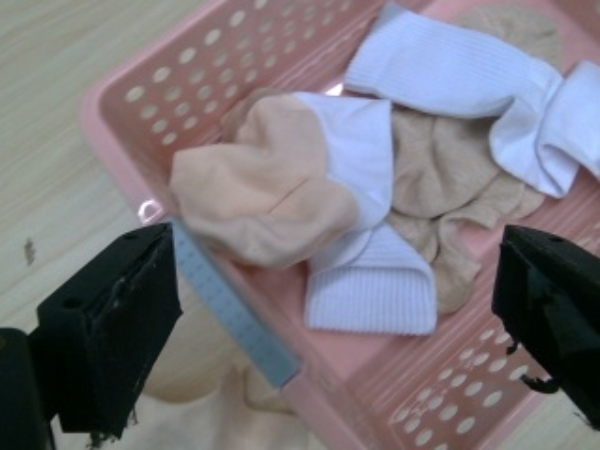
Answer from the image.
Need to know the nearer one: the white cuff near column 372, row 297 or the grey strip near column 233, row 304.
the grey strip
Tell me whether the spot at column 92, row 342 is closer to the camera than the spot at column 454, row 152. True or false?
true
Is the spot at column 27, row 51 more than 100 mm from where the picture was taken? True or false?
true
